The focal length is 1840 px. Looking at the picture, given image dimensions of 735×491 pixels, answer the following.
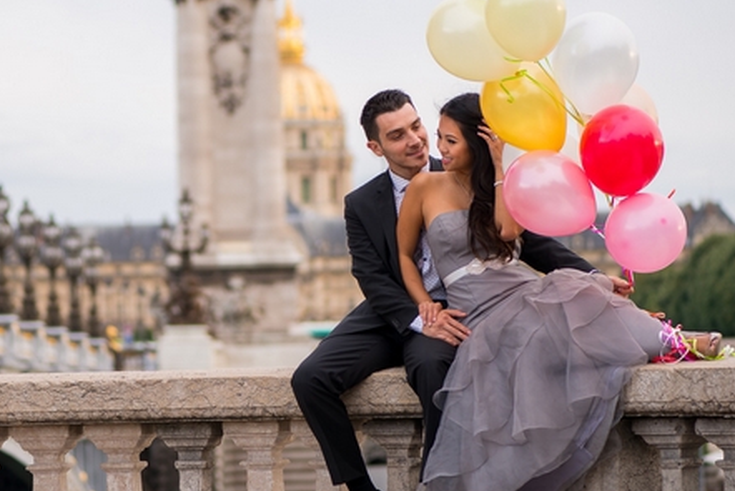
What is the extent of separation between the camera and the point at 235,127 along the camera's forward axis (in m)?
60.2

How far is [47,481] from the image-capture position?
7366mm

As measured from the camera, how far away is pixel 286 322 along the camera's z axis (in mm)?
60014

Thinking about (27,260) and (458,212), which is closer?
(458,212)

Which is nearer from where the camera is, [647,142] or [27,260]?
[647,142]

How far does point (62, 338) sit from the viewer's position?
57158mm

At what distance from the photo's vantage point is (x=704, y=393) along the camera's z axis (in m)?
6.71

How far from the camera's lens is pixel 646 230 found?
7194 mm

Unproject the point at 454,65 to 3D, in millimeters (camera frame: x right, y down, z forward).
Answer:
(357, -733, 7507)

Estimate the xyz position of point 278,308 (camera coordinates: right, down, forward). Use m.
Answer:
(-2.91, 2.06, 60.18)

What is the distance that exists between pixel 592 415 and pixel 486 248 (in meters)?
0.90

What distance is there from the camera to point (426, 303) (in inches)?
286

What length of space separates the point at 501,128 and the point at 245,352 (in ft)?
159

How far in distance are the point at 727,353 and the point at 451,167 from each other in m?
1.36

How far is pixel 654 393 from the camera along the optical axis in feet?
22.3

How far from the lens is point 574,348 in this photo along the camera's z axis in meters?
6.81

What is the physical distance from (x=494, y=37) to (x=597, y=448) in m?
1.68

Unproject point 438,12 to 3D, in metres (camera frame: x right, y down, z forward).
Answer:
(0.29, -0.96, 7.55)

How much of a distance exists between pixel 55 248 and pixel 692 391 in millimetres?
51575

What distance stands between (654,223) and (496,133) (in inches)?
28.8

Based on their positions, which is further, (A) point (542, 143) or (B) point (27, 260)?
(B) point (27, 260)
